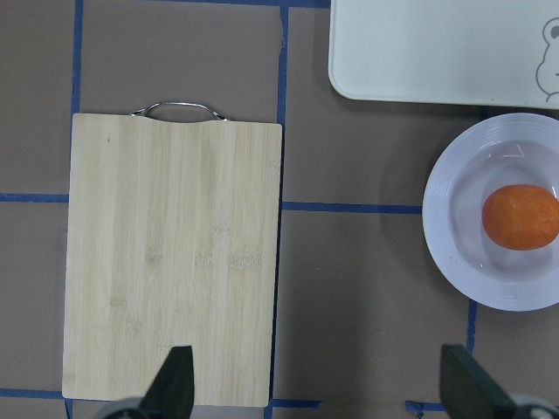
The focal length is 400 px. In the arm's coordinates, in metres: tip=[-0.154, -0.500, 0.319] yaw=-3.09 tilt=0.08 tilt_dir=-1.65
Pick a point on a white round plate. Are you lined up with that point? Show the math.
White round plate: at (509, 148)
Going straight down, the gripper lands at: (289, 252)
Offset right in the image ~ 0.251 m
Offset up in the image ~ 0.118 m
Image right, in the arm's axes = (cos(yaw), sin(yaw)) = (cos(-3.09), sin(-3.09)) = (-0.999, -0.052)
Image up, in the arm's axes = (-sin(yaw), cos(yaw)) = (0.052, -0.999)
Move = offset right * image right + offset up * image up = 0.251 * (-0.999, -0.052) + 0.118 * (0.052, -0.999) = (-0.245, -0.131) m
New position = tip + move = (-0.154, -0.500) + (-0.245, -0.131) = (-0.399, -0.631) m
Distance to move = sqrt((-0.245)**2 + (-0.131)**2) = 0.278 m
Lined up (within 0.02 m)? 0.278 >= 0.02, so no
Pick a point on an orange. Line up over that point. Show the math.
Orange: at (519, 213)
Going straight down, the gripper lands at: (289, 252)
Offset right in the image ~ 0.236 m
Offset up in the image ~ 0.046 m
Image right, in the arm's axes = (cos(yaw), sin(yaw)) = (cos(-3.09), sin(-3.09)) = (-0.999, -0.052)
Image up, in the arm's axes = (-sin(yaw), cos(yaw)) = (0.052, -0.999)
Move = offset right * image right + offset up * image up = 0.236 * (-0.999, -0.052) + 0.046 * (0.052, -0.999) = (-0.233, -0.058) m
New position = tip + move = (-0.154, -0.500) + (-0.233, -0.058) = (-0.387, -0.558) m
Distance to move = sqrt((-0.233)**2 + (-0.058)**2) = 0.240 m
Already lined up (within 0.02 m)? 0.240 >= 0.02, so no
